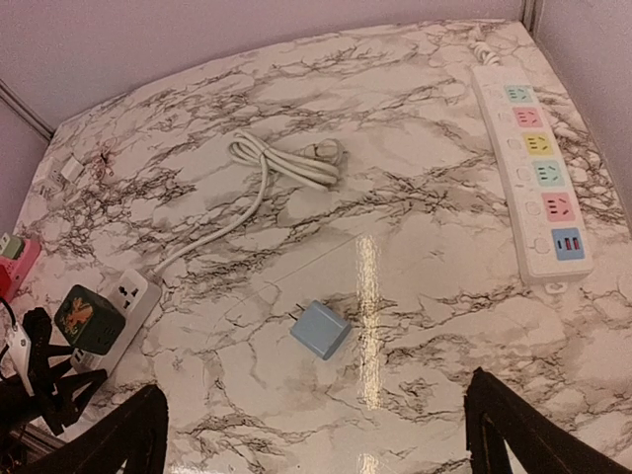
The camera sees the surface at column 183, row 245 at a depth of 16.7in.
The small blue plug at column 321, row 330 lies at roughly 12.0in from the camera.
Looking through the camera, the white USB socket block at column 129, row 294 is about 15.1in away.
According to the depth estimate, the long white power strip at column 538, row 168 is 12.2in from the camera.
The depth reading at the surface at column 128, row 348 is 15.0in.
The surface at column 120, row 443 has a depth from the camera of 2.5in.
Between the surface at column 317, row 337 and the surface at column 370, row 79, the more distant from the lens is the surface at column 370, row 79.
